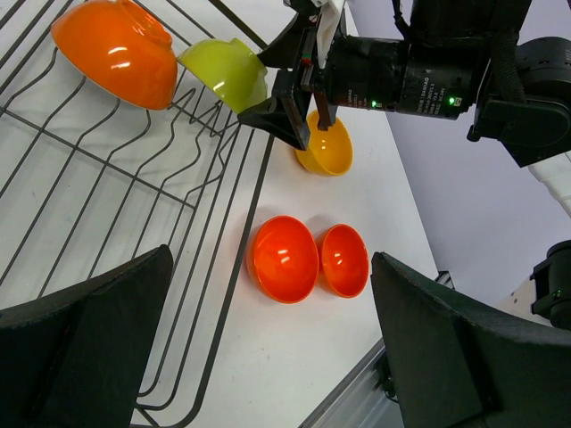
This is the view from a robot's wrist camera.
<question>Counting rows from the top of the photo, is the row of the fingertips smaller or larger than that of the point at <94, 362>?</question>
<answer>Smaller.</answer>
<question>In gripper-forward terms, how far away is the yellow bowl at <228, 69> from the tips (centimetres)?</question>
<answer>25.6 centimetres.</answer>
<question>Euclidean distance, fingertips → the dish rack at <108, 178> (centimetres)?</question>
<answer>29.3 centimetres.</answer>
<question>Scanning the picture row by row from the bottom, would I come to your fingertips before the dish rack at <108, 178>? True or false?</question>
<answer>True.</answer>
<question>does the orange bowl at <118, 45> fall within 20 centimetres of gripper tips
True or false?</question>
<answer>False.</answer>
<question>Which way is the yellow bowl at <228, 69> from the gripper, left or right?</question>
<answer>Left.</answer>
